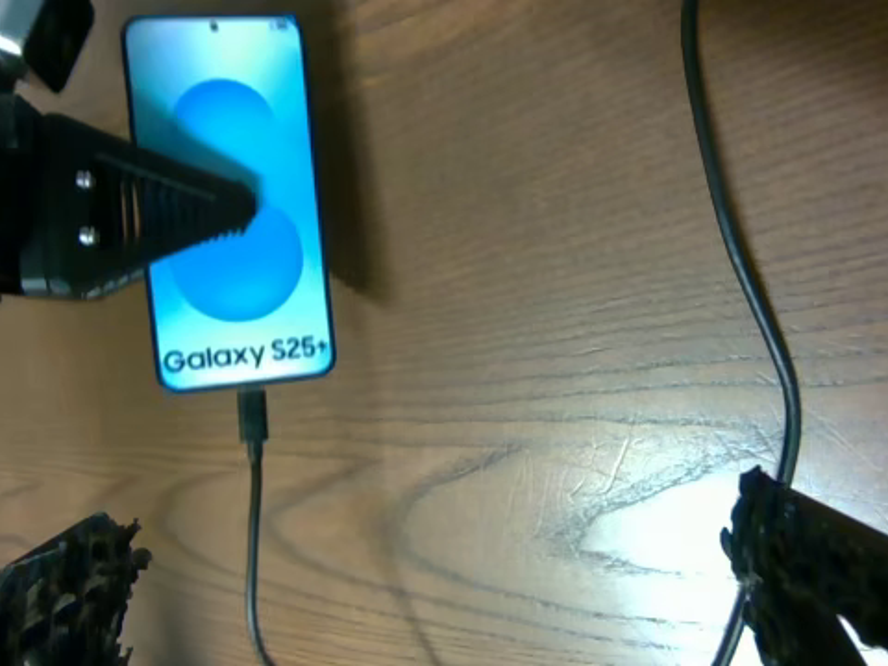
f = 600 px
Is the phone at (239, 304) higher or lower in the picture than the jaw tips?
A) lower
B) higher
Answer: B
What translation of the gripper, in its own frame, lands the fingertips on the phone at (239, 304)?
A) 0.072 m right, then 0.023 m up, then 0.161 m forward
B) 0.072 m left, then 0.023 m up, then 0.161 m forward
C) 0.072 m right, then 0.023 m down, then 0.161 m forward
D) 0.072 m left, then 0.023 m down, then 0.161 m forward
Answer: D
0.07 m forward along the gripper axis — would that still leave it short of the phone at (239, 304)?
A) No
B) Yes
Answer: B
